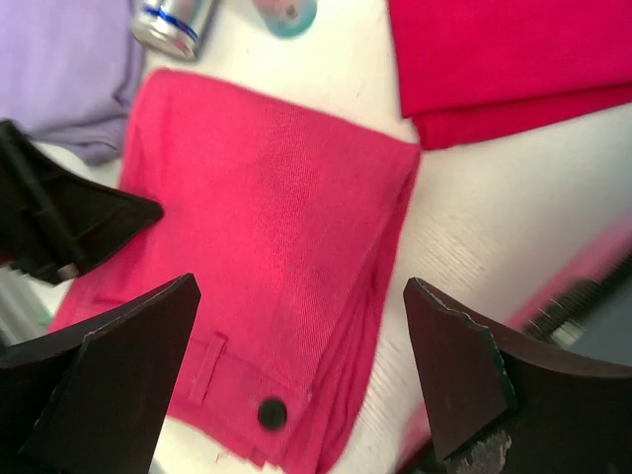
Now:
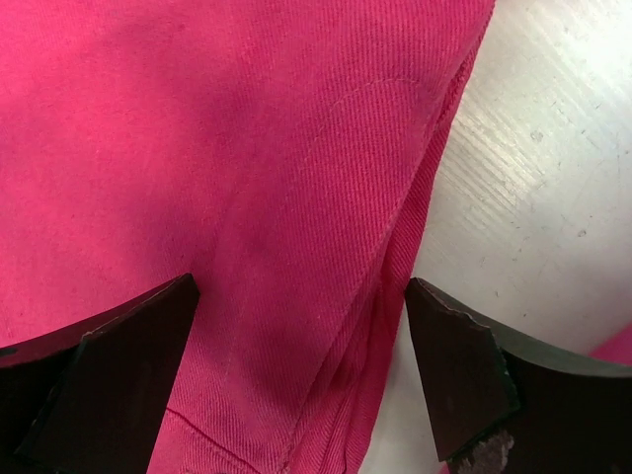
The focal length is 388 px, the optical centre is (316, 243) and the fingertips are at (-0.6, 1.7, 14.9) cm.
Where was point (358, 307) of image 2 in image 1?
[356, 294]
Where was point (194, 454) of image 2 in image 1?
[256, 385]
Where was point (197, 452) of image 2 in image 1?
[259, 384]
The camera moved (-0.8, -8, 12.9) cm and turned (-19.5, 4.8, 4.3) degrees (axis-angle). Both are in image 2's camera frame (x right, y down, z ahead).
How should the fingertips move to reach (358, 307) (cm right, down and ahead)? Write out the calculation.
Match in image 1: (356, 294)
Lens distortion: small
With the camera's turn undone = (356, 294) rotated by (19.5, -4.8, -4.3) degrees = (322, 159)
Shift in y = 159 - 307 = -148 px
Pixels from centre = 159 - 243 = -84 px
Depth = (focal length * move down - pixels from centre * move ahead) / shift = (388 * (-8) - (-84) * 12.9) / (-148) = (-3104 - (-1083.6)) / (-148) = -2020.4 / (-148) = 13.7 cm
Right of the camera = (x - centre x) * depth / focal length = (358 - 316) * 13.7 / 388 = 1.5 cm
Down from the camera = (y - centre y) * depth / focal length = (307 - 243) * 13.7 / 388 = 2.3 cm
From the fingertips = (right, down, depth) - fingertips = (1.5, 2.3, 13.7) - (-0.6, 1.7, 14.9) = (2.1, 0.6, -1.2) cm
Is that point where the fingertips would close? maybe
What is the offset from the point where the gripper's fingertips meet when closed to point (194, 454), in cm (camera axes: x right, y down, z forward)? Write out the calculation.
Match in image 1: (256, 385)
Lens distortion: small
With the camera's turn undone = (256, 385) rotated by (19.5, -4.8, -4.3) degrees = (232, 253)
Shift in y = 253 - 454 = -201 px
Pixels from centre = 253 - 243 = 10 px
Depth = (focal length * move down - pixels from centre * move ahead) / shift = (388 * (-8) - 10 * 12.9) / (-201) = (-3104 - 129) / (-201) = -3233 / (-201) = 16.1 cm
Right of the camera = (x - centre x) * depth / focal length = (194 - 316) * 16.1 / 388 = -5.1 cm
Down from the camera = (y - centre y) * depth / focal length = (454 - 243) * 16.1 / 388 = 8.8 cm
From the fingertips = (right, down, depth) - fingertips = (-5.1, 8.8, 16.1) - (-0.6, 1.7, 14.9) = (-4.5, 7.1, 1.2) cm
Is that point where the fingertips would close? no
